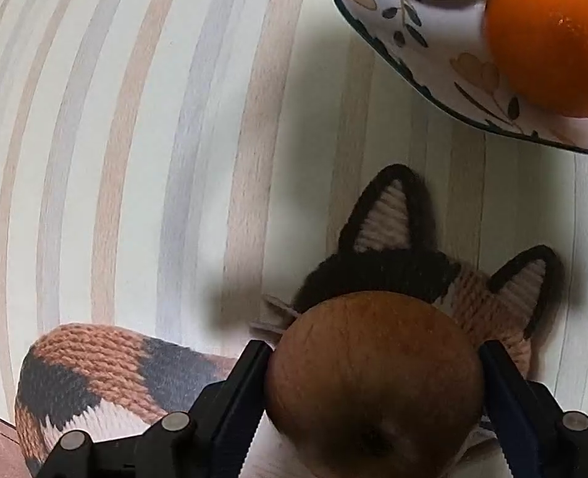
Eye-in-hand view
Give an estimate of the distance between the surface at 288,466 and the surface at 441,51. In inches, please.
A straight line from the surface at 288,466 to the surface at 441,51 would be 7 in long.
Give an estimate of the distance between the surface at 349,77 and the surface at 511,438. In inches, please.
A straight line from the surface at 349,77 to the surface at 511,438 would be 5 in long.
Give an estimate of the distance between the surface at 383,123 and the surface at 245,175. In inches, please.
A straight line from the surface at 383,123 to the surface at 245,175 would be 2 in long.
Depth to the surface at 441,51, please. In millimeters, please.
From the lens, the surface at 441,51 is about 125 mm away.
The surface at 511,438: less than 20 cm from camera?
Yes
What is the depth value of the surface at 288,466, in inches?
The camera is separated from the surface at 288,466 by 5 in.
